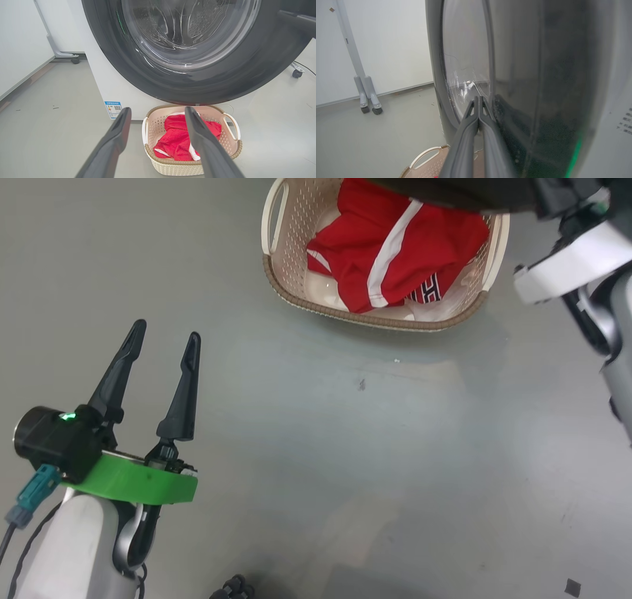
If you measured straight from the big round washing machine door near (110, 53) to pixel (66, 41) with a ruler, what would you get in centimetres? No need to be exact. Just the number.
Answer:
73
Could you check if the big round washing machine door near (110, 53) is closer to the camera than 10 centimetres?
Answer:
no
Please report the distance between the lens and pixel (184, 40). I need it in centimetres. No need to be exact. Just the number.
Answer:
36
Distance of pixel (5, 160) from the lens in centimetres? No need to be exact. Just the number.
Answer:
42
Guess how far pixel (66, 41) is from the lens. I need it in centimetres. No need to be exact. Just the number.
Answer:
83
